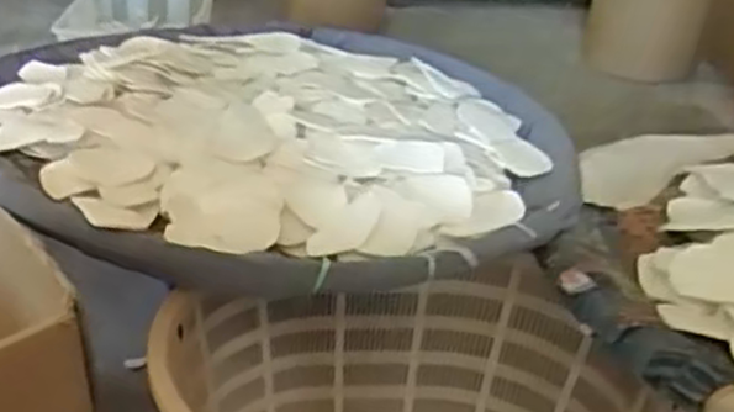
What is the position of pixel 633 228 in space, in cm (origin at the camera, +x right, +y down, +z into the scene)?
(33.4, 3.2, 125.5)

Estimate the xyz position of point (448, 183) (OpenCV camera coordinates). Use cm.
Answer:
(9.8, -2.8, 120.9)

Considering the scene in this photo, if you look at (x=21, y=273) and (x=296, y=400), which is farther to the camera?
(x=296, y=400)

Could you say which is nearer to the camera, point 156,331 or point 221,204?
point 156,331

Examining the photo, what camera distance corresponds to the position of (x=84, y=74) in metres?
1.498

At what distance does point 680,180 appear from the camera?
1.350 m

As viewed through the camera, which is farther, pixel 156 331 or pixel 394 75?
pixel 394 75

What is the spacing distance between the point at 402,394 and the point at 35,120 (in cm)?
65.4

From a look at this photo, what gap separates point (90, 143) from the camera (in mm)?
1242

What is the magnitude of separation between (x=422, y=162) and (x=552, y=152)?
25.2 centimetres

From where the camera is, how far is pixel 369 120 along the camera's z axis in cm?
139.2

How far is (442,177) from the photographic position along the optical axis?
1.210m

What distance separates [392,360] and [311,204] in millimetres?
265

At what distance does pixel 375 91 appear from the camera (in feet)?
4.967

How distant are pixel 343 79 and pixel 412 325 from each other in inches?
18.57

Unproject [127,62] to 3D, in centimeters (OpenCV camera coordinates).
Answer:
(-40.6, -24.3, 153.1)

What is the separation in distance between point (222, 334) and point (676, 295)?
0.544 meters

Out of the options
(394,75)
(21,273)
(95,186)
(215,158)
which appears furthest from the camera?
(394,75)

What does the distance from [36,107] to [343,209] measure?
1.692ft

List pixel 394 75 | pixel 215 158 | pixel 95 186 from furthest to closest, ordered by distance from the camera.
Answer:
pixel 394 75
pixel 215 158
pixel 95 186

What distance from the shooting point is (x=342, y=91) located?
58.53 inches

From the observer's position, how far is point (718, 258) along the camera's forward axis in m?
1.108

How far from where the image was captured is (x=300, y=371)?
49.26 inches
